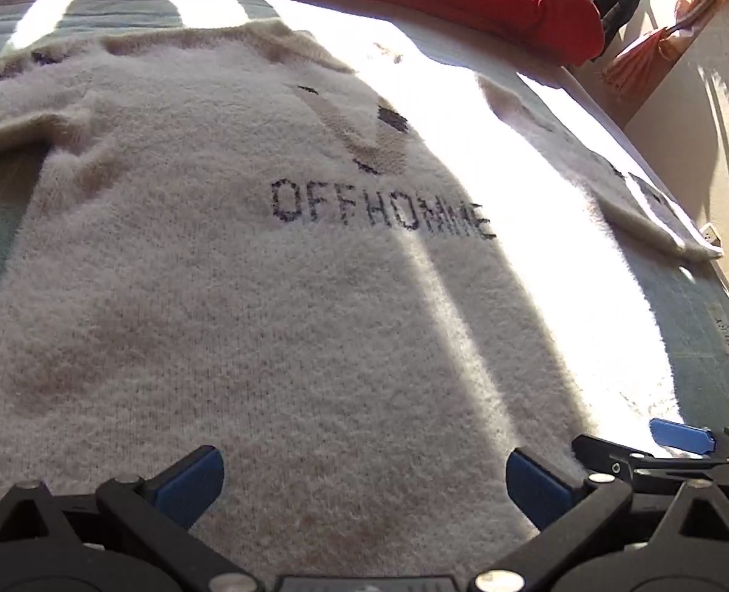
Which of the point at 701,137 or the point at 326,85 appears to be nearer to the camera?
the point at 326,85

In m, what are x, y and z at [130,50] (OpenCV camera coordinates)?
(-0.206, -0.226, 0.325)

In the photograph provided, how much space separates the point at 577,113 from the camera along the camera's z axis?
0.693 metres

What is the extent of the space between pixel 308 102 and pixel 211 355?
9.33 inches

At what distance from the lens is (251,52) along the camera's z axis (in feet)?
1.221

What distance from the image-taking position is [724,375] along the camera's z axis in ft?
1.239

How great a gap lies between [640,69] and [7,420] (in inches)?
93.21

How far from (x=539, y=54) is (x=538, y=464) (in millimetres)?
1022

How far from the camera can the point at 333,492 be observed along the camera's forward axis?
164mm

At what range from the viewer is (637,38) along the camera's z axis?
5.613ft

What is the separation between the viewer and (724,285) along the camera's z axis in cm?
54.8

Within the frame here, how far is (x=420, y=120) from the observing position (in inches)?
14.92

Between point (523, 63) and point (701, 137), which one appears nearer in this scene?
point (523, 63)

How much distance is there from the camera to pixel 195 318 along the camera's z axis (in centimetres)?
18.9

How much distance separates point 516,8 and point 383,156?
71.6 cm

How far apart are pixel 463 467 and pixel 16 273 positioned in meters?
0.225

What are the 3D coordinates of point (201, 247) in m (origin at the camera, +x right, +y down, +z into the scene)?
(-0.080, -0.025, 0.214)

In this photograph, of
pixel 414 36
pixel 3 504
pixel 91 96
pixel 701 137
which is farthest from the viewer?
pixel 701 137

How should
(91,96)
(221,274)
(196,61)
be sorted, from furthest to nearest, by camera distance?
(196,61), (91,96), (221,274)

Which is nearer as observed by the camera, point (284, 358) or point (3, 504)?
point (3, 504)

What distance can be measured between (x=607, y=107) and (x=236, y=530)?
235.3cm

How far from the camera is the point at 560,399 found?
24.3 cm

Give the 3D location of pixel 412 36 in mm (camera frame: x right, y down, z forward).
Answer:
(68, -381, 586)
